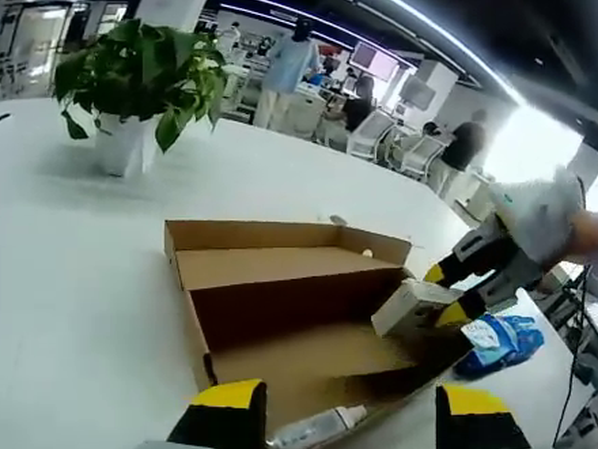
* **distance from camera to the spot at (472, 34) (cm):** 299
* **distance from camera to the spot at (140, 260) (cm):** 34
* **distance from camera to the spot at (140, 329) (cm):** 26
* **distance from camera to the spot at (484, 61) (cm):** 320
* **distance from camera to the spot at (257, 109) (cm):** 267
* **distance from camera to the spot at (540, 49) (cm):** 217
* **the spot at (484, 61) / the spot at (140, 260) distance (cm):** 486
